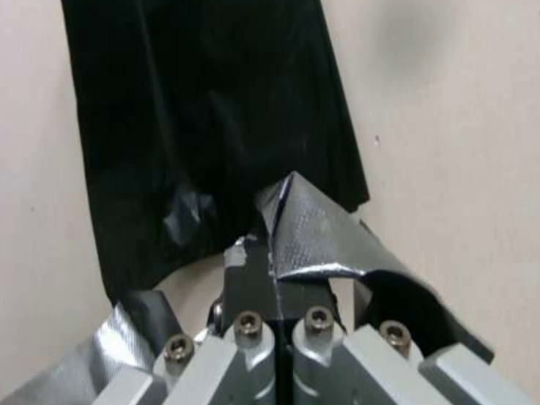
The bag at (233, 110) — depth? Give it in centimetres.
Depth: 38.8 cm.
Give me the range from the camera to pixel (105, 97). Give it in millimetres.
Somewhere near 360 mm.
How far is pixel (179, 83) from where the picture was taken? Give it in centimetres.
That's 39.0 cm.
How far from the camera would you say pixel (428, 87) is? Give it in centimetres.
Somewhere near 39.1 cm.
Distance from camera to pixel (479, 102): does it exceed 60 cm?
no
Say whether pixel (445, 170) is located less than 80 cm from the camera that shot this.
yes
